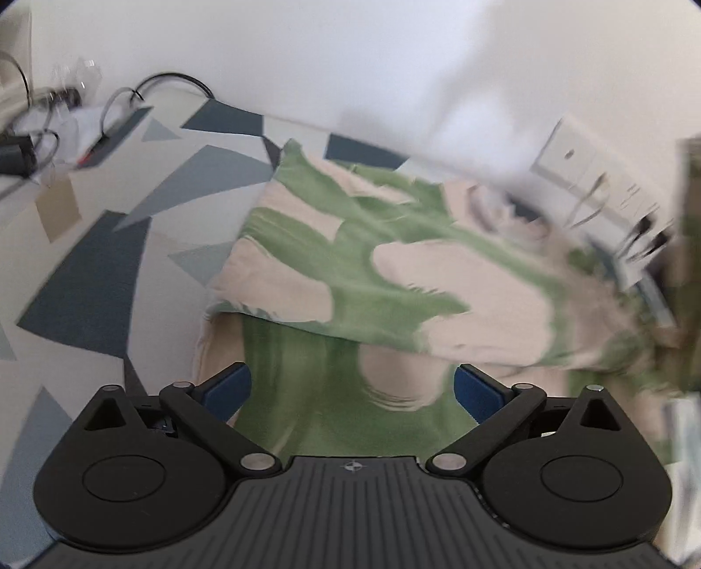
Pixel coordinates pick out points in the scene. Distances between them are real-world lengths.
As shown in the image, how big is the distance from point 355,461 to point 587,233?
0.611 m

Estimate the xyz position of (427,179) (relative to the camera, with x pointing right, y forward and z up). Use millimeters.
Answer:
(96, 388, 132)

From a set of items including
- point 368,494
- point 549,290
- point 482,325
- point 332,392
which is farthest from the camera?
point 549,290

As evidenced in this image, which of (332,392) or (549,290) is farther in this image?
(549,290)

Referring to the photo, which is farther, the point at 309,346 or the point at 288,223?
the point at 288,223

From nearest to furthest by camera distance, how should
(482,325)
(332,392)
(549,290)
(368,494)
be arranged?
(368,494) < (332,392) < (482,325) < (549,290)

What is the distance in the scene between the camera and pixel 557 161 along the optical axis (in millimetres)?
398

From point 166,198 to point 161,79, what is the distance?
0.258 m

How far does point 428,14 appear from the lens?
0.938 ft

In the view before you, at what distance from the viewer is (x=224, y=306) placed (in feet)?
0.589

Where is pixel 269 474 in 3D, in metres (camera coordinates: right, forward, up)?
(-0.016, 0.057, -0.038)

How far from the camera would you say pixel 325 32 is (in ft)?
1.033

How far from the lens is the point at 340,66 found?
1.144 ft

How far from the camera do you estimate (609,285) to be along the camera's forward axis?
356 mm

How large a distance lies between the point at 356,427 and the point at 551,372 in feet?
0.554

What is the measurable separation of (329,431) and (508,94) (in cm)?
43.7

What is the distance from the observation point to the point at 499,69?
0.323m

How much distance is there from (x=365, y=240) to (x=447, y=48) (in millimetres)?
285

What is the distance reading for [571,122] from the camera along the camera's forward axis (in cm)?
35.1

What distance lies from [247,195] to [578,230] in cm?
52.3

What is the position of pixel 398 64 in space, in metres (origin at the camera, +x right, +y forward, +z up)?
(0.059, 0.341, 0.275)

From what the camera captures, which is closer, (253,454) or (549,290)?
(253,454)

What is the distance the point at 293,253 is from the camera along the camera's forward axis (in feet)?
0.755
